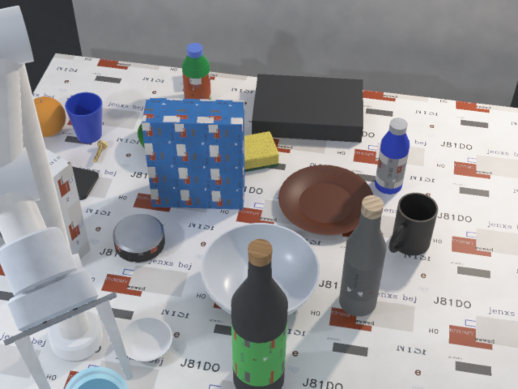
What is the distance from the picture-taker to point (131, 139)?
1.599 meters

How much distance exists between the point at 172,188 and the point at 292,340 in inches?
13.54

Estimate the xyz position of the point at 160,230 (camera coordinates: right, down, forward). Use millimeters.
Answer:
(-164, 60, 1397)

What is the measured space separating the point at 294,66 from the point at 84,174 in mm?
594

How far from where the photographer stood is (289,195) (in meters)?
1.486

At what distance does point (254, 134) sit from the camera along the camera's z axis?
160.2 cm

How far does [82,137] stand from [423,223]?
0.657m

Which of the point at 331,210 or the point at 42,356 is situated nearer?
the point at 42,356

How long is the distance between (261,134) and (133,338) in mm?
477

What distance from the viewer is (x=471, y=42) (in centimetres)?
175.9

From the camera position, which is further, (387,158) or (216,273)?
(387,158)

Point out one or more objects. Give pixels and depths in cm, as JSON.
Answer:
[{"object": "bowl", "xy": [146, 338], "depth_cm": 128.8}]

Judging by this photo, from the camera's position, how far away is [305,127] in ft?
5.183

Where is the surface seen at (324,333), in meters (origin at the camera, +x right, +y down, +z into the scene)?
(0.102, 0.215, 1.301)

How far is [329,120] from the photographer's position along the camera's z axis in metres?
1.579

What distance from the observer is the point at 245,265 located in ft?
4.543

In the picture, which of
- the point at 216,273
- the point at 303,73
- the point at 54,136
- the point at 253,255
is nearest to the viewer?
the point at 253,255

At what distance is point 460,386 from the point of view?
1239mm
